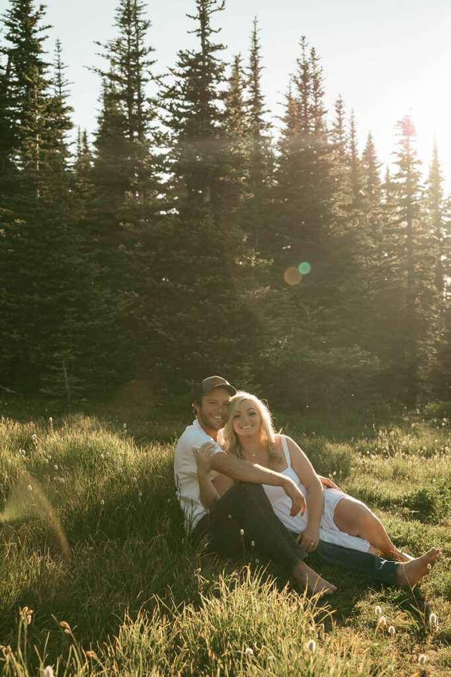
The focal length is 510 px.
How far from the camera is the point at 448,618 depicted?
12.6 feet

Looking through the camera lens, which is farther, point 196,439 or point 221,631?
point 196,439

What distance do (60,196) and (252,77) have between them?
19.8m

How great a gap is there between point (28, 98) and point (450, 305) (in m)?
26.0

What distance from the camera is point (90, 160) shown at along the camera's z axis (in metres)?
22.2

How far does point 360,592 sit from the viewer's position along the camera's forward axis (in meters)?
4.32

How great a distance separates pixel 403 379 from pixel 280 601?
2207 cm

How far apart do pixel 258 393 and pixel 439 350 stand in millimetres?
15038

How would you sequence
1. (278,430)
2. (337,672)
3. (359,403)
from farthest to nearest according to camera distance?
1. (359,403)
2. (278,430)
3. (337,672)

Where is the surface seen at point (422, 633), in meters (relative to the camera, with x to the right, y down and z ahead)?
(1.43, 2.14, 3.70)

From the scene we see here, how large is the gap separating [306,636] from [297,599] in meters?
0.48

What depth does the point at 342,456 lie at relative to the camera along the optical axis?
8922 millimetres

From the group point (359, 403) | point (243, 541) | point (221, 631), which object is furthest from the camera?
point (359, 403)

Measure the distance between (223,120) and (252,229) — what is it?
6.15m

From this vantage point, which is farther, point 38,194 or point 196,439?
point 38,194

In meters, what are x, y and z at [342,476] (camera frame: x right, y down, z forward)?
(1.78, 2.10, 7.74)

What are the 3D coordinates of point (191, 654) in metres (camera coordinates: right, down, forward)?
(-0.18, 1.71, 2.76)

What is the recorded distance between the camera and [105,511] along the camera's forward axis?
4.89m

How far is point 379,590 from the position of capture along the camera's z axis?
4.36 m

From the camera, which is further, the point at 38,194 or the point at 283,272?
the point at 283,272

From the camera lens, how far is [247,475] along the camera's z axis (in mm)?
4391

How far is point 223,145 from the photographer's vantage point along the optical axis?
55.4ft

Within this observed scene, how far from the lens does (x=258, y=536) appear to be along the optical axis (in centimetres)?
431
